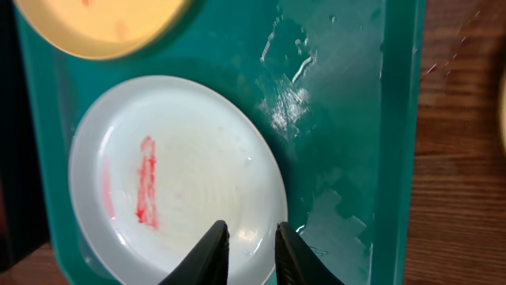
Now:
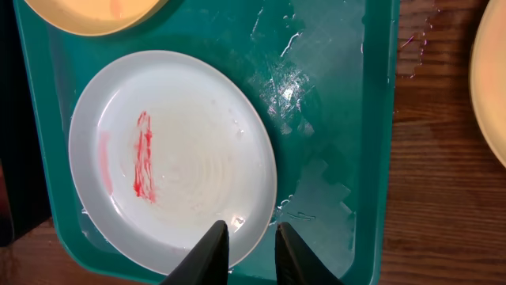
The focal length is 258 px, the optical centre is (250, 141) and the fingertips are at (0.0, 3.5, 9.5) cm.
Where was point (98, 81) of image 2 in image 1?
[101, 105]
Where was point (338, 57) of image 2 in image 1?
[355, 85]
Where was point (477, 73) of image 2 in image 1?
out of view
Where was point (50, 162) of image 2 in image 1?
[51, 185]
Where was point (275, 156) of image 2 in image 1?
[285, 187]
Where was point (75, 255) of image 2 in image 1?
[74, 283]
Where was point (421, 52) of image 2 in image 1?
[444, 82]
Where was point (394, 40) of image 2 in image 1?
[416, 68]
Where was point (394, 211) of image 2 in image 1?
[414, 250]
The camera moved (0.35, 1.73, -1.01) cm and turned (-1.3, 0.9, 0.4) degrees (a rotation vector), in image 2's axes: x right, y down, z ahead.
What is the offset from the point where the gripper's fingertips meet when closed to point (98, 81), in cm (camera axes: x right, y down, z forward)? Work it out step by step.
Match in image 1: (101, 105)
Lens distortion: small
With the camera's turn undone = (101, 105) rotated by (1.3, -0.9, -0.4) degrees = (95, 100)
Disparity in y = 100 − 81 = 19 px
Pixels from centre = 100 − 141 = -41 px
Depth = (focal length × move down − pixels from centre × move ahead) ÷ disparity = (258 × 1.73 − (-41) × (-1.01)) ÷ 19 = (446.34 − 41.41) ÷ 19 = 404.93 ÷ 19 = 21.3 cm
Right of the camera ≈ -12.7 cm
Down from the camera ≈ -5.0 cm
From the fingertips = (right, down, depth) − fingertips = (-12.7, -5.0, 21.3) − (0.0, 3.5, 9.5) = (-12.7, -8.5, 11.8) cm
Between the fingers? no
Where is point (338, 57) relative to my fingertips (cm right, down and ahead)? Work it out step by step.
Match in image 1: (355, 85)
Lens distortion: small
With the camera's turn undone = (355, 85) rotated by (1.3, -0.9, -0.4) degrees = (350, 78)
Disparity in y = 78 − 57 = 21 px
Pixels from centre = 78 − 141 = -63 px
Depth = (focal length × move down − pixels from centre × move ahead) ÷ disparity = (258 × 1.73 − (-63) × (-1.01)) ÷ 21 = (446.34 − 63.63) ÷ 21 = 382.71 ÷ 21 = 18.2 cm
Right of the camera = (x − centre x) × depth ÷ focal length = (338 − 250) × 18.2 ÷ 258 = 6.2 cm
Down from the camera = (y − centre y) × depth ÷ focal length = (57 − 141) × 18.2 ÷ 258 = -5.9 cm
From the fingertips = (right, down, depth) − fingertips = (6.2, -5.9, 18.2) − (0.0, 3.5, 9.5) = (6.2, -9.4, 8.7) cm
Between the fingers? no
